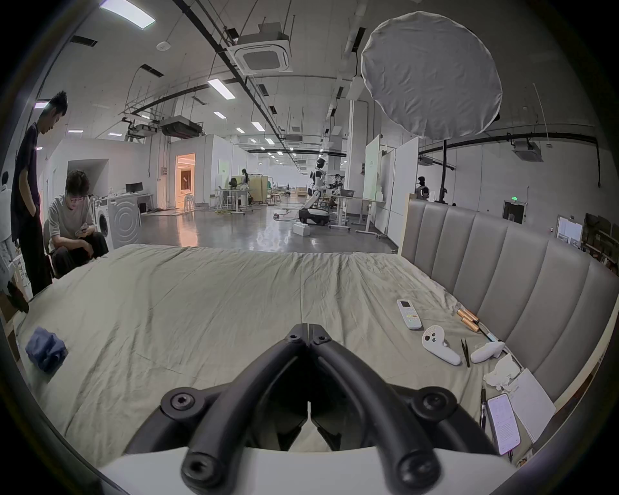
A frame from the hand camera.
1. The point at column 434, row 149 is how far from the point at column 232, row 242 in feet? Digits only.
30
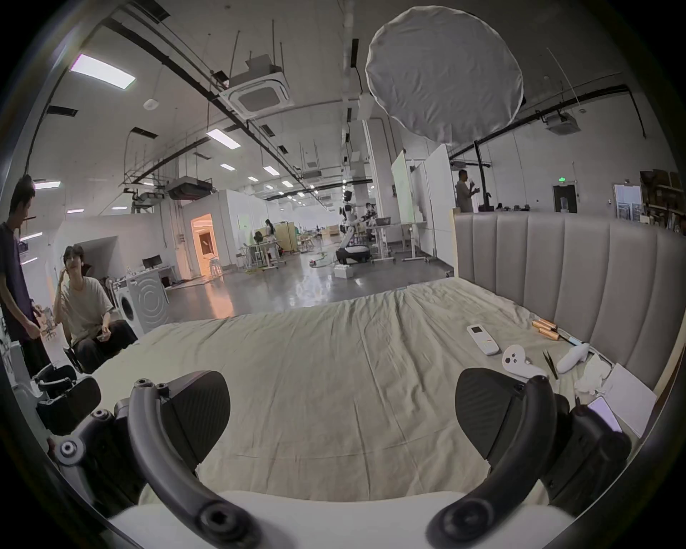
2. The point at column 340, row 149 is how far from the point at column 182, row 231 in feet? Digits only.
22
